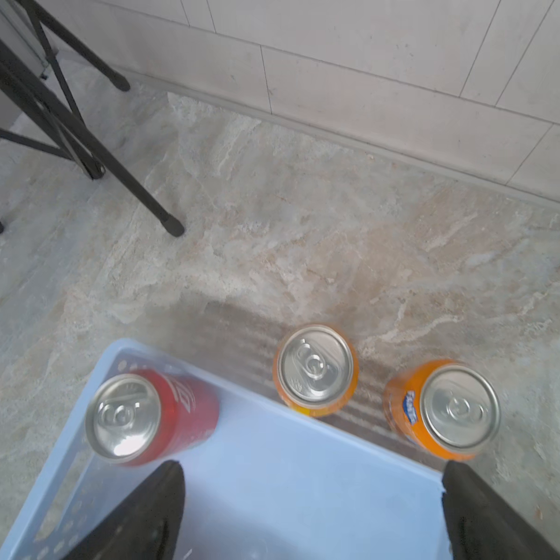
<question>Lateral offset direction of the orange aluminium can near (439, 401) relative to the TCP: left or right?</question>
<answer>Right.</answer>
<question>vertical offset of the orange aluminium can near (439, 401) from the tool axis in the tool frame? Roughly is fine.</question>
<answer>3 in down.</answer>
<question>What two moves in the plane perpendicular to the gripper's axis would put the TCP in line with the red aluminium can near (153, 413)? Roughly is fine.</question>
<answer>5 in left, then 3 in down.</answer>
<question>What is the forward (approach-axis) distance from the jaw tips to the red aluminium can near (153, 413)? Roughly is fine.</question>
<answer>4 in.</answer>
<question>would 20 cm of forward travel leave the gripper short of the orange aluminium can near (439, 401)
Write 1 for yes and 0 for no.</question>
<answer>0</answer>
